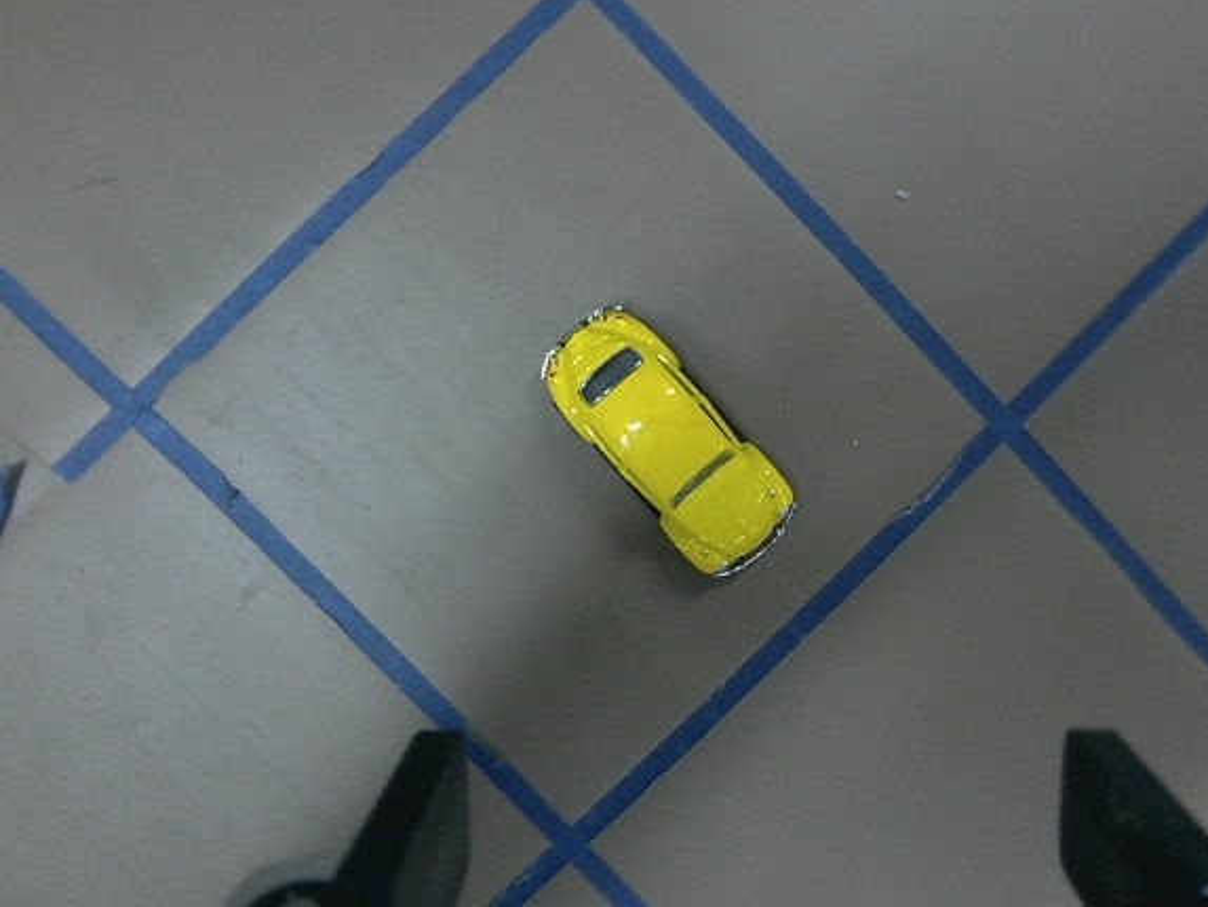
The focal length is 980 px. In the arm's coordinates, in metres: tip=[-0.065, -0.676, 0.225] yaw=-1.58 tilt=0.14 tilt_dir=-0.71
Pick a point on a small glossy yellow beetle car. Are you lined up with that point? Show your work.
Small glossy yellow beetle car: pixel (620, 389)
Spot straight below the gripper: (664, 546)
Gap right in the image: about -0.017 m
Gap up in the image: about 0.063 m
Image right, in the arm's axes = (cos(yaw), sin(yaw)) = (cos(-1.58), sin(-1.58)) = (-0.009, -1.000)
Image up, in the arm's axes = (-sin(yaw), cos(yaw)) = (1.000, -0.009)
Move = gap right * image right + gap up * image up = -0.017 * (-0.009, -1.000) + 0.063 * (1.000, -0.009) = (0.063, 0.016) m
Target = tip + move = (-0.065, -0.676) + (0.063, 0.016) = (-0.002, -0.660) m
Distance to move = sqrt(0.063^2 + 0.016^2) = 0.065 m
Lined up (within 0.02 m)? 0.065 >= 0.02, so no
